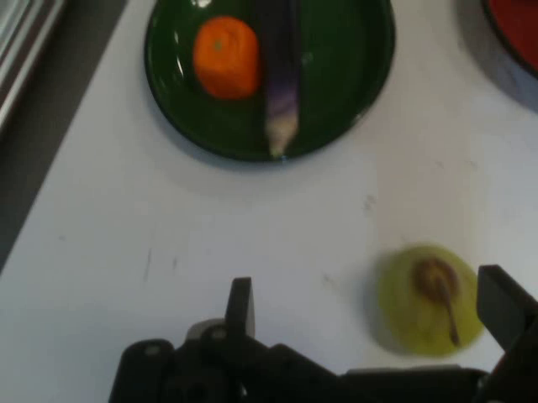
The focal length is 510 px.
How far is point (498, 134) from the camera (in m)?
0.432
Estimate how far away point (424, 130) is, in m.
0.440
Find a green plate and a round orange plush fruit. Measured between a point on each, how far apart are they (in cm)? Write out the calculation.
Green plate: pixel (348, 37), depth ≈ 46.1 cm
Round orange plush fruit: pixel (227, 48), depth ≈ 42.6 cm
Difference across the image ≈ 10.8 cm
Depth difference = 46.1 - 42.6 = 3.5 cm
Straight-line distance = √(difference across the image² + depth difference²) = √(10.8² + 3.5²) = 11.4 cm
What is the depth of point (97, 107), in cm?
48.4
